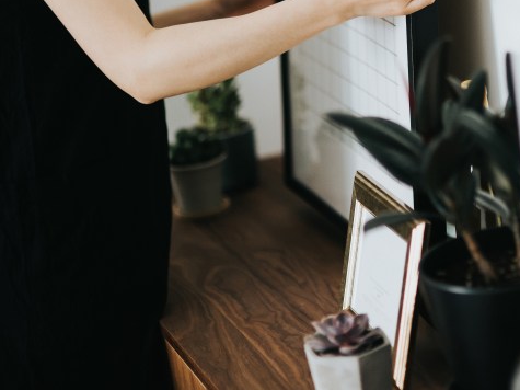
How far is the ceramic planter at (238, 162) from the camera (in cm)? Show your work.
Endpoints: (239, 121), (246, 190)
True span ~ 8.6 cm
Span in pixels = sqrt((246 - 239)**2 + (190 - 121)**2) = 69 px
Focal length ~ 1910 px
Distance from the camera = focal length * true span / span in pixels = 1910 * 8.6 / 69 = 238.1 cm
